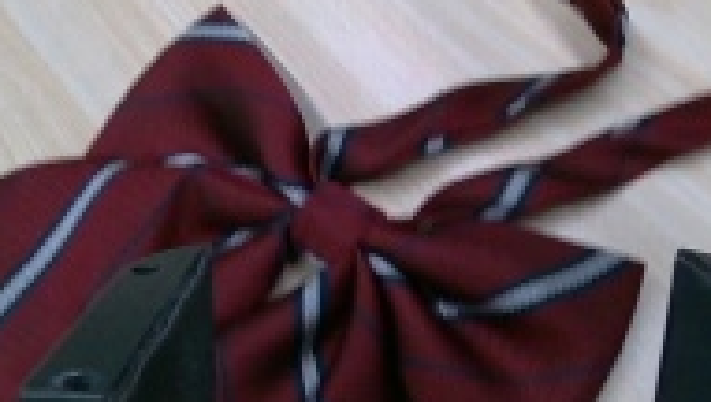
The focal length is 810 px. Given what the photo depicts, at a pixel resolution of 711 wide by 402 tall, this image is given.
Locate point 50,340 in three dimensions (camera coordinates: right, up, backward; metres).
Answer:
(-0.065, -0.030, -0.171)

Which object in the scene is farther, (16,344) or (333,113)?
(333,113)

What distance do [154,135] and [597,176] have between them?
0.103 m

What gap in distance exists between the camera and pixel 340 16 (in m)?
0.213

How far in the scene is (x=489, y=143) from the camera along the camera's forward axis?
0.194 m

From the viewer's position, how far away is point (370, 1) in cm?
21.4

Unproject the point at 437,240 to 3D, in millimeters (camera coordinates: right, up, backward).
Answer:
(17, -8, -167)

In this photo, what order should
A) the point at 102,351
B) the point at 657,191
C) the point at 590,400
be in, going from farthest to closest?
the point at 657,191
the point at 590,400
the point at 102,351

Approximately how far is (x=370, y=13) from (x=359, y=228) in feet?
0.226

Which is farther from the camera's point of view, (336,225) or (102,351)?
(336,225)

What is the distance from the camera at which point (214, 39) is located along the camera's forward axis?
0.197 meters

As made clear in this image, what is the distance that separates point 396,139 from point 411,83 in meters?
0.022

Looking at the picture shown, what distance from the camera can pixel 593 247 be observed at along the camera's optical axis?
16.7cm

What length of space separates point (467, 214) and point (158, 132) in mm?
75

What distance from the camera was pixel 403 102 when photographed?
0.659ft

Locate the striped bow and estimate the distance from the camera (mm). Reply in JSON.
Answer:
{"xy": [318, 225], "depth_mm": 172}

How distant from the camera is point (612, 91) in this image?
0.649ft

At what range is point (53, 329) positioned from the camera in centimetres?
17.1
